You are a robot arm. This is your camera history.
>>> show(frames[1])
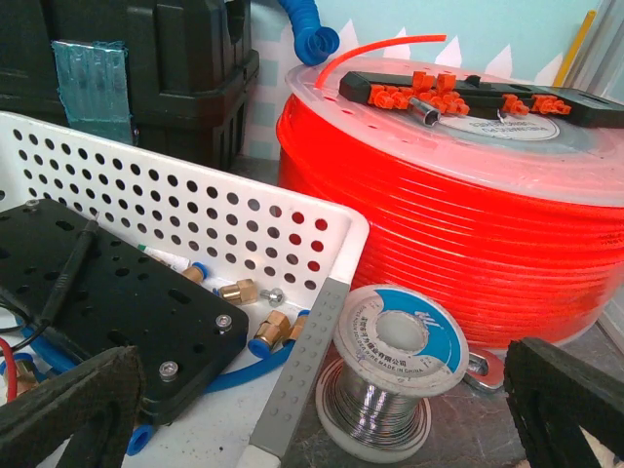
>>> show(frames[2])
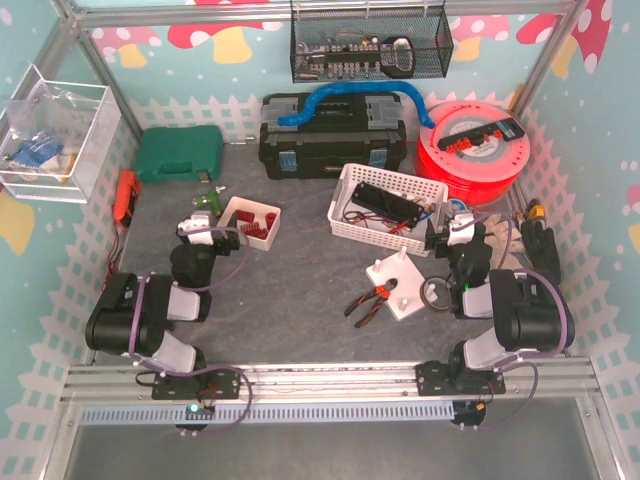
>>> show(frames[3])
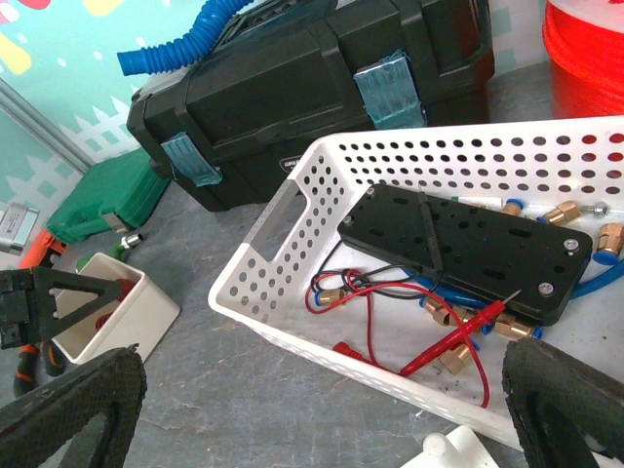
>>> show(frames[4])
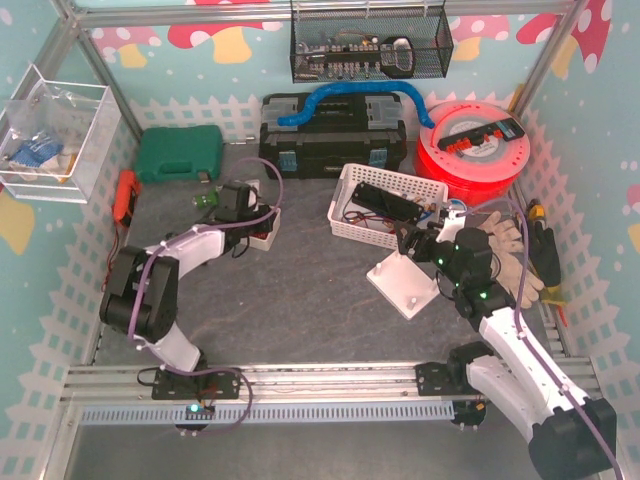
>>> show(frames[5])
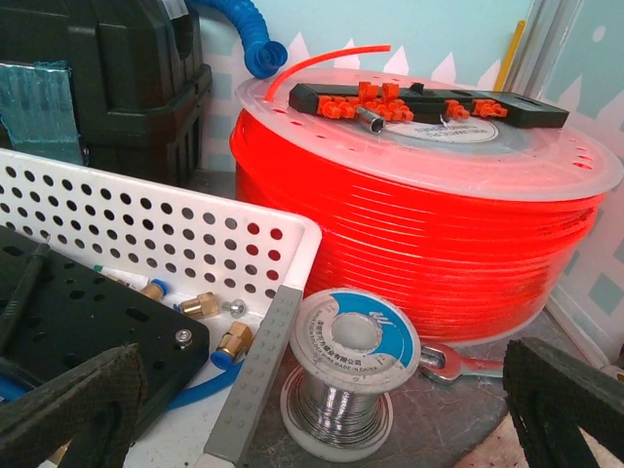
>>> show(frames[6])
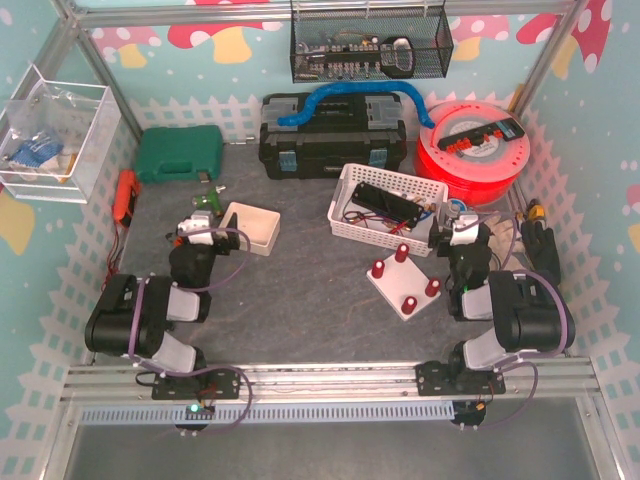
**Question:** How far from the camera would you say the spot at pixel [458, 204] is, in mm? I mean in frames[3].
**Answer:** 323

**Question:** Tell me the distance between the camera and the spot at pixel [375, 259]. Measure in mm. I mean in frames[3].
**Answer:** 359

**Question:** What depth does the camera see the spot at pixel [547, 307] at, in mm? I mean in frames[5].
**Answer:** 331

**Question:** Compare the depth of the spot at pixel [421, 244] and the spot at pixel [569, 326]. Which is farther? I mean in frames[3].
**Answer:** spot at pixel [421, 244]

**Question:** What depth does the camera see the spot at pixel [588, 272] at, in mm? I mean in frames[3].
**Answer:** 263

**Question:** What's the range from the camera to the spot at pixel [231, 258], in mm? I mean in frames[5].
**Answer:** 248

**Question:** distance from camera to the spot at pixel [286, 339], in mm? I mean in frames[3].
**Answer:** 252

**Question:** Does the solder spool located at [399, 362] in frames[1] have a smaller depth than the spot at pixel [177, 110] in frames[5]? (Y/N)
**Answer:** Y

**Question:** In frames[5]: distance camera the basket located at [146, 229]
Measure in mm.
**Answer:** 253

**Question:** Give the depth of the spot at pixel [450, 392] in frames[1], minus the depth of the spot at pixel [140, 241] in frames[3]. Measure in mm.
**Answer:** -385

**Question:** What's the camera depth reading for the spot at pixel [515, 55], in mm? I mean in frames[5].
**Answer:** 447

